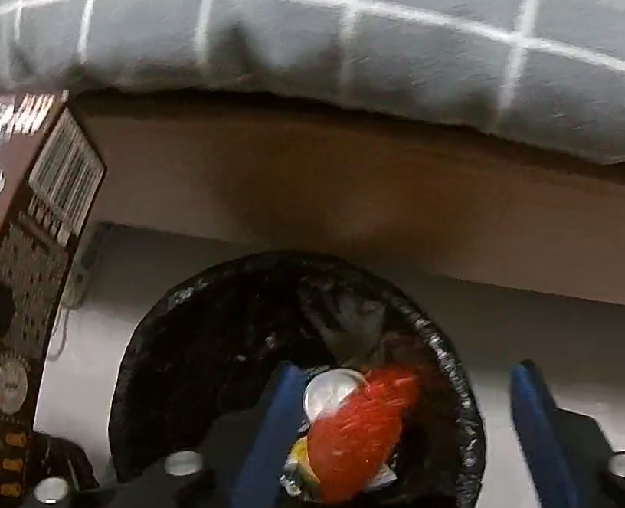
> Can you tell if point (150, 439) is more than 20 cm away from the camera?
Yes.
